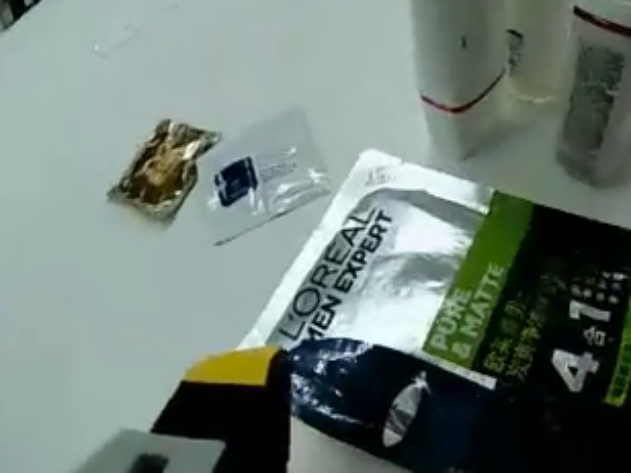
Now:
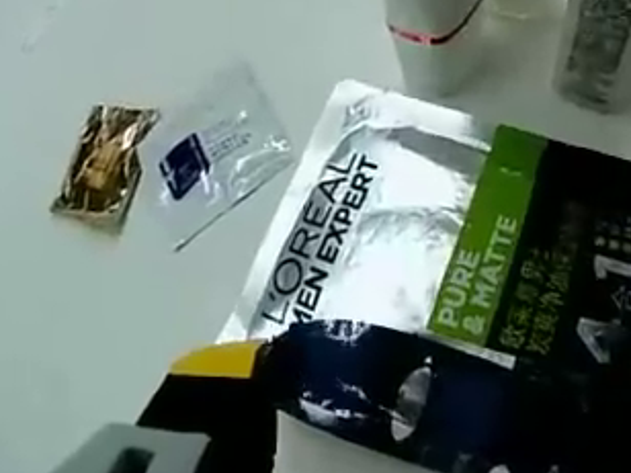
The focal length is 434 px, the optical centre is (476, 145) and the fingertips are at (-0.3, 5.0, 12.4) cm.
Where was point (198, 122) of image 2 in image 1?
[253, 148]
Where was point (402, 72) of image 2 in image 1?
[428, 133]
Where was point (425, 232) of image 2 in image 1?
[427, 273]
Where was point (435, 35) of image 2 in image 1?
[454, 105]
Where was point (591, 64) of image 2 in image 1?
[579, 141]
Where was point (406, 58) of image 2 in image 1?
[432, 121]
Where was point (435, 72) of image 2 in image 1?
[455, 136]
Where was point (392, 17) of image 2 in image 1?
[422, 87]
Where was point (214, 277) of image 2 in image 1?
[246, 277]
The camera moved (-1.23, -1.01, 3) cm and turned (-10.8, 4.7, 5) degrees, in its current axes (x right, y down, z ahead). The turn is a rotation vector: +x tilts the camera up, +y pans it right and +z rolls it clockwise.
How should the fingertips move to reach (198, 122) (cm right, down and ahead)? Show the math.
Match in image 1: (253, 148)
Lens distortion: too large to triangulate
Estimated depth ≈ 16.4 cm
Right of the camera ≈ -12.4 cm
Down from the camera ≈ -1.0 cm
From the fingertips = (right, down, depth) − fingertips = (-12.4, -1.0, 16.4) − (-0.3, 5.0, 12.4) = (-12.1, -6.0, 4.0) cm
Between the fingers? no
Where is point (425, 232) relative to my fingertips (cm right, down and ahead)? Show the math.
Match in image 1: (427, 273)
Lens distortion: too large to triangulate
Estimated depth ≈ 13.6 cm
Right of the camera = (x − centre x) × depth ÷ focal length = (425 − 476) × 13.6 ÷ 434 = -1.6 cm
Down from the camera = (y − centre y) × depth ÷ focal length = (232 − 145) × 13.6 ÷ 434 = 2.7 cm
From the fingertips = (right, down, depth) − fingertips = (-1.6, 2.7, 13.6) − (-0.3, 5.0, 12.4) = (-1.3, -2.3, 1.2) cm
Between the fingers? no
